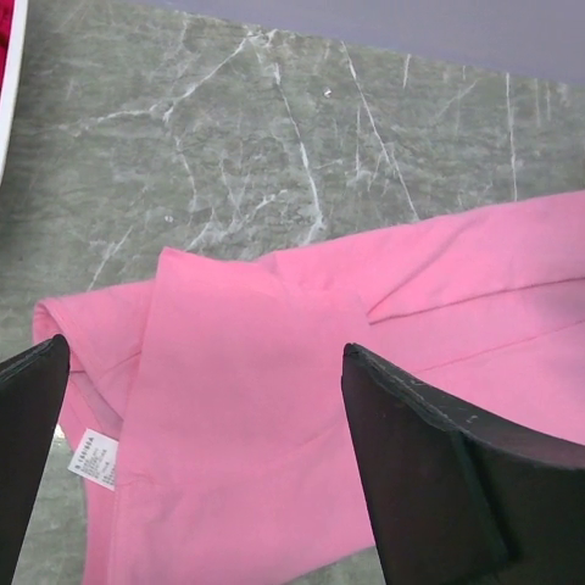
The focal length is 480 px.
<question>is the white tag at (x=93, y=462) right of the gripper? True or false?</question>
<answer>False</answer>
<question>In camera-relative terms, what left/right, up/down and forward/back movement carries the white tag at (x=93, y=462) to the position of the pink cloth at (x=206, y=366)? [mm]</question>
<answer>77 millimetres right; 61 millimetres up; 41 millimetres forward</answer>
